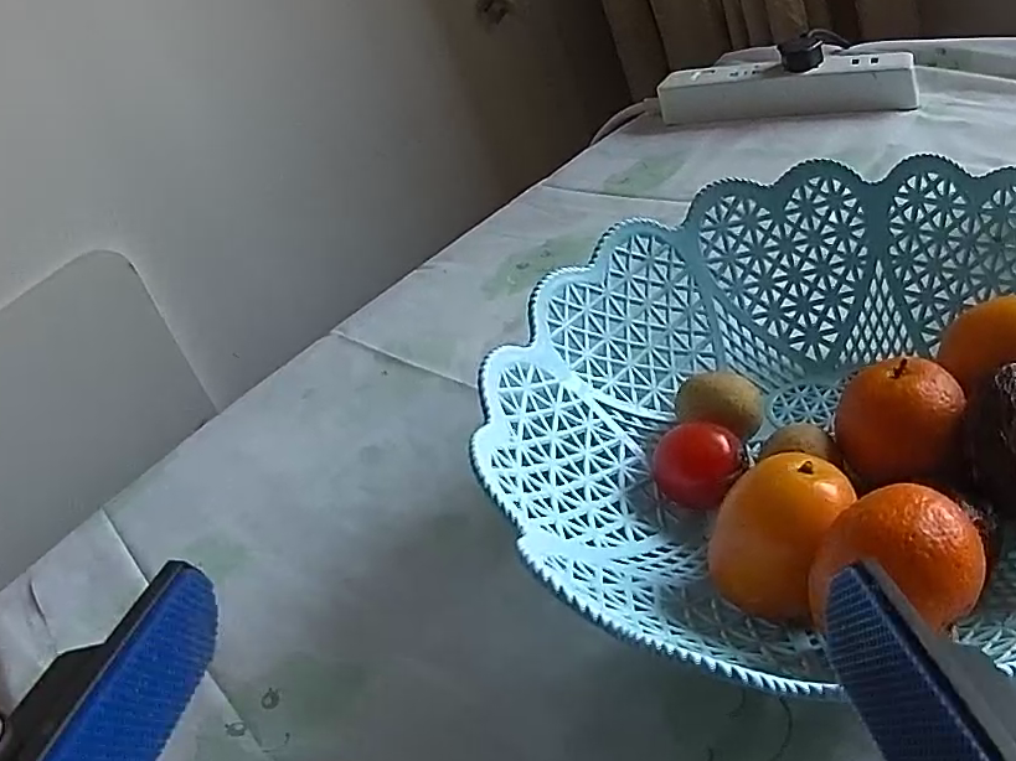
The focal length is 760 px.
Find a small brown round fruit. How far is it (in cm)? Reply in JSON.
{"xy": [711, 397], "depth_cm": 22.9}
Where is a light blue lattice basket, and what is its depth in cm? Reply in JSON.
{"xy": [821, 274], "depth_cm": 26.9}
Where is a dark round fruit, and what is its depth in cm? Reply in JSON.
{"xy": [1015, 408], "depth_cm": 16.4}
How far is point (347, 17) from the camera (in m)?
0.675
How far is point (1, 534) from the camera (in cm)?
53.1
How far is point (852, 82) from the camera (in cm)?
44.7
